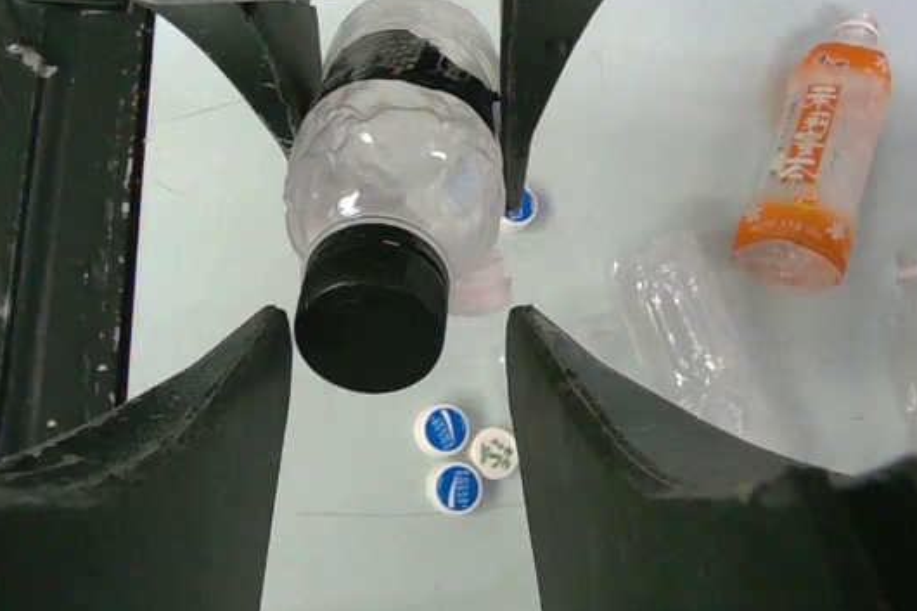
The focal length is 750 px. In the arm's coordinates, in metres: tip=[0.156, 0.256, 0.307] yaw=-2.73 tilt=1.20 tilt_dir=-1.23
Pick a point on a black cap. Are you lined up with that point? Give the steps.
Black cap: at (374, 282)
Spot straight below the gripper: (395, 320)
Error right in the picture ≈ -0.006 m
Error up in the picture ≈ 0.005 m
Picture right, in the arm's axes = (cos(yaw), sin(yaw)) = (cos(-2.73), sin(-2.73)) = (-0.916, -0.400)
Picture up, in the arm's axes = (-sin(yaw), cos(yaw)) = (0.400, -0.916)
Move = error right × picture right + error up × picture up = -0.006 × (-0.916, -0.400) + 0.005 × (0.400, -0.916) = (0.007, -0.002) m
New position = tip + move = (0.156, 0.256) + (0.007, -0.002) = (0.163, 0.254) m
Distance to move = √(0.007² + (-0.002)²) = 0.007 m
Lined up (within 0.02 m)? 0.007 < 0.02, so yes
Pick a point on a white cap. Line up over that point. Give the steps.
White cap: at (455, 488)
Spot straight below the gripper: (395, 320)
Error right in the picture ≈ 0.081 m
Error up in the picture ≈ -0.037 m
Picture right, in the arm's axes = (cos(yaw), sin(yaw)) = (cos(-2.73), sin(-2.73)) = (-0.916, -0.400)
Picture up, in the arm's axes = (-sin(yaw), cos(yaw)) = (0.400, -0.916)
Move = error right × picture right + error up × picture up = 0.081 × (-0.916, -0.400) + (-0.037) × (0.400, -0.916) = (-0.089, 0.001) m
New position = tip + move = (0.156, 0.256) + (-0.089, 0.001) = (0.067, 0.257) m
Distance to move = √((-0.089)² + 0.001²) = 0.089 m
Lined up before moving (within 0.02 m)? 0.089 ≥ 0.02, so no
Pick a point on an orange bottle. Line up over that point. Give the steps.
Orange bottle: at (798, 222)
Spot straight below the gripper: (395, 320)
Error right in the picture ≈ 0.290 m
Error up in the picture ≈ 0.115 m
Picture right, in the arm's axes = (cos(yaw), sin(yaw)) = (cos(-2.73), sin(-2.73)) = (-0.916, -0.400)
Picture up, in the arm's axes = (-sin(yaw), cos(yaw)) = (0.400, -0.916)
Move = error right × picture right + error up × picture up = 0.290 × (-0.916, -0.400) + 0.115 × (0.400, -0.916) = (-0.220, -0.221) m
New position = tip + move = (0.156, 0.256) + (-0.220, -0.221) = (-0.064, 0.035) m
Distance to move = √((-0.220)² + (-0.221)²) = 0.312 m
Lined up before moving (within 0.02 m)? 0.312 ≥ 0.02, so no
